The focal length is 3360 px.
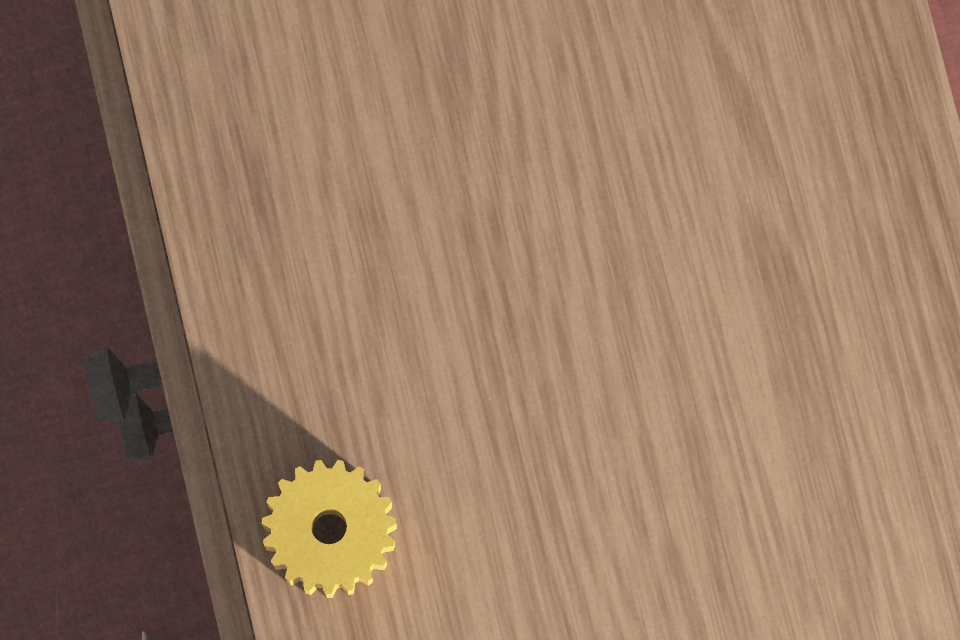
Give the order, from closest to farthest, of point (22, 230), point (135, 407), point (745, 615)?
point (745, 615) → point (135, 407) → point (22, 230)

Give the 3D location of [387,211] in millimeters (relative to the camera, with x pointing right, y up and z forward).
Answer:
(-32, 38, 1174)

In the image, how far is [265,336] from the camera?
1.167m

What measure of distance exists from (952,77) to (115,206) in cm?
37.0

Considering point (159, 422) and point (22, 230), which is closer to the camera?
point (159, 422)

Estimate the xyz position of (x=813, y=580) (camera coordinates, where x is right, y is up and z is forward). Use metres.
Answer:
(0.115, -0.090, 1.159)

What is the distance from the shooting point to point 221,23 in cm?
118.3

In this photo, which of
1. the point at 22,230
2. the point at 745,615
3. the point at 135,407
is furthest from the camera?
the point at 22,230

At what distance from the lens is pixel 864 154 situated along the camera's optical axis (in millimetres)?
1181

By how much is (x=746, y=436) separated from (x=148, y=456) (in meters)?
0.302

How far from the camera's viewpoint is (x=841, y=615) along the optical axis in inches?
45.58

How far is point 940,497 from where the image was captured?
1164 millimetres

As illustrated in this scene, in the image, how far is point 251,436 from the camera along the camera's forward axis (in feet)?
3.812

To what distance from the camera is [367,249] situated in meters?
1.172

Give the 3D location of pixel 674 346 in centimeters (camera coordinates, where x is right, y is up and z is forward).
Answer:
(6.8, -0.9, 117.0)

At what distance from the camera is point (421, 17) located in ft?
3.887

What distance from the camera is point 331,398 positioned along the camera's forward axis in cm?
116.4

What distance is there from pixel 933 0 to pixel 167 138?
1.440 feet

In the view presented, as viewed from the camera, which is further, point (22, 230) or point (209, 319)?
point (22, 230)

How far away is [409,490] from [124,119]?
166mm

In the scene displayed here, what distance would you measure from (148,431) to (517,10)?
27.6 centimetres

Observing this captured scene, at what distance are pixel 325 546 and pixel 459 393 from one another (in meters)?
0.074

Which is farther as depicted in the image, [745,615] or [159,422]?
[159,422]
